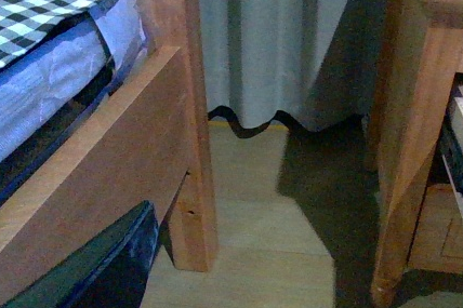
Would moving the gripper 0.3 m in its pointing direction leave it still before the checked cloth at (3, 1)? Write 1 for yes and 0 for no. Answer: 0
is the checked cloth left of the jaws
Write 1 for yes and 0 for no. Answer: 1
